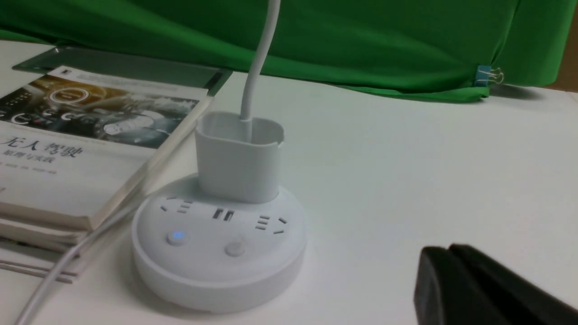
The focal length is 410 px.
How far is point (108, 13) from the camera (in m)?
0.624
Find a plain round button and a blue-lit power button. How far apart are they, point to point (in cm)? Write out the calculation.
Plain round button: pixel (235, 247), depth ≈ 29.0 cm
Blue-lit power button: pixel (177, 237), depth ≈ 29.2 cm
Gap across the image ≈ 4.2 cm
Depth gap = 29.2 − 29.0 = 0.2 cm
Straight-line distance = √(gap across the image² + depth gap²) = √(4.2² + 0.2²) = 4.2 cm
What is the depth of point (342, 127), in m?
0.536
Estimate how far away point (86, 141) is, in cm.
37.5
